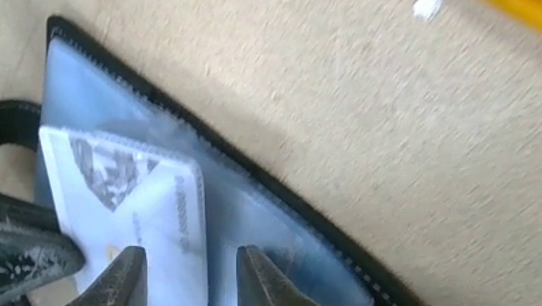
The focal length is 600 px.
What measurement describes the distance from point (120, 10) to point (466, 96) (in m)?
0.109

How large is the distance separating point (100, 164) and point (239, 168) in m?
0.040

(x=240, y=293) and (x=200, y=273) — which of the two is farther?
(x=200, y=273)

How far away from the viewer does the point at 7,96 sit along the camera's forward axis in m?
0.247

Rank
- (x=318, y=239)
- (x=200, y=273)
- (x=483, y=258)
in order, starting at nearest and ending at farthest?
(x=483, y=258)
(x=318, y=239)
(x=200, y=273)

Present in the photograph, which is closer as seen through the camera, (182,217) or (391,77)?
(391,77)

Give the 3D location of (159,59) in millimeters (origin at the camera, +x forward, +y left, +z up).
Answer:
(173, 33, 27)

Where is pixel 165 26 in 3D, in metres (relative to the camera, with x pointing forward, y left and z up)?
(0.168, 0.030, 0.035)

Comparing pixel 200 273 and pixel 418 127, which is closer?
pixel 418 127

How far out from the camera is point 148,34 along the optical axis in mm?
173

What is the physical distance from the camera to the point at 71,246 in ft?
0.586

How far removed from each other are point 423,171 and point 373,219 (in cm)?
1.7

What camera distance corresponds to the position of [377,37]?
0.125 meters

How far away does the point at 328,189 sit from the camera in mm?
141

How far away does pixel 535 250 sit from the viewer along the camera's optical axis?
0.369ft

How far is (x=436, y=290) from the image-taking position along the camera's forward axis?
128mm

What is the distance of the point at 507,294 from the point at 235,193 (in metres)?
0.067

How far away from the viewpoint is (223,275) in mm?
162

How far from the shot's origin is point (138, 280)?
120mm

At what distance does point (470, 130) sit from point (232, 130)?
6.3 cm

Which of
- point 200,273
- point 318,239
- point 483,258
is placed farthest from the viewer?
point 200,273

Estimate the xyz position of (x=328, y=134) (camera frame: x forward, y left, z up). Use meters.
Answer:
(0.138, -0.012, 0.004)

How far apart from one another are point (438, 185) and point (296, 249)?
38 mm
